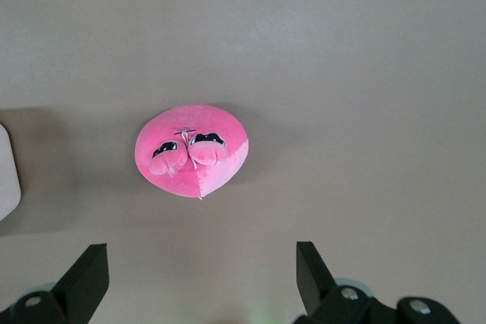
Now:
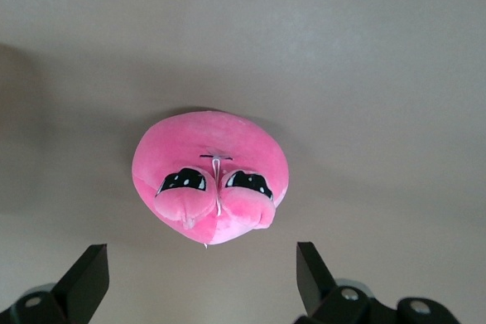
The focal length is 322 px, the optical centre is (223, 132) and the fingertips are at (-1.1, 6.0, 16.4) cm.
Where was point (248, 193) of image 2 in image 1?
[204, 143]
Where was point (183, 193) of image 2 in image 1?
[163, 154]
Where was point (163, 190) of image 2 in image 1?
[152, 159]
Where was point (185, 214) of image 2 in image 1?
[167, 166]
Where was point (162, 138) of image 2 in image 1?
[148, 132]
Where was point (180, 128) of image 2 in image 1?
[157, 122]
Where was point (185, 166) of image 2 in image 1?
[164, 141]
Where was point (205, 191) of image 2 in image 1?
[177, 149]
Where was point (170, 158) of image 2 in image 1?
[155, 142]
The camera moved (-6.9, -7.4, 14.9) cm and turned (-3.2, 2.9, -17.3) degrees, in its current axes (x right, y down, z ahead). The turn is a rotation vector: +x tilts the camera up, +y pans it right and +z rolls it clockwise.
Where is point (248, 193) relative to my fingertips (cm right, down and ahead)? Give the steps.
Same point in image 1: (204, 143)
Lens distortion: small
With the camera's turn undone = (204, 143) rotated by (3.2, -2.9, 17.3) degrees = (188, 117)
Shift in y = 117 - 193 = -76 px
Pixels from centre = 117 - 132 = -15 px
Depth = (focal length * move down - pixels from centre * move ahead) / shift = (322 * (-7.4) - (-15) * 14.9) / (-76) = (-2382.8 - (-223.5)) / (-76) = -2159.3 / (-76) = 28.4 cm
Right of the camera = (x - centre x) * depth / focal length = (248 - 223) * 28.4 / 322 = 2.2 cm
Down from the camera = (y - centre y) * depth / focal length = (193 - 132) * 28.4 / 322 = 5.4 cm
Offset = (right, down, depth) - fingertips = (2.2, 5.4, 28.4) - (-1.1, 6.0, 16.4) = (3.3, -0.6, 12.0) cm
Would closing now pinch that exact spot? no
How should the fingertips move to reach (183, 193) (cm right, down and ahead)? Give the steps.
Same point in image 1: (163, 154)
Lens distortion: small
With the camera's turn undone = (163, 154) rotated by (3.2, -2.9, 17.3) degrees = (145, 115)
Shift in y = 115 - 193 = -78 px
Pixels from centre = 115 - 132 = -17 px
Depth = (focal length * move down - pixels from centre * move ahead) / shift = (322 * (-7.4) - (-17) * 14.9) / (-78) = (-2382.8 - (-253.3)) / (-78) = -2129.5 / (-78) = 27.3 cm
Right of the camera = (x - centre x) * depth / focal length = (183 - 223) * 27.3 / 322 = -3.4 cm
Down from the camera = (y - centre y) * depth / focal length = (193 - 132) * 27.3 / 322 = 5.2 cm
Offset = (right, down, depth) - fingertips = (-3.4, 5.2, 27.3) - (-1.1, 6.0, 16.4) = (-2.3, -0.8, 10.9) cm
Would closing now pinch that exact spot? no
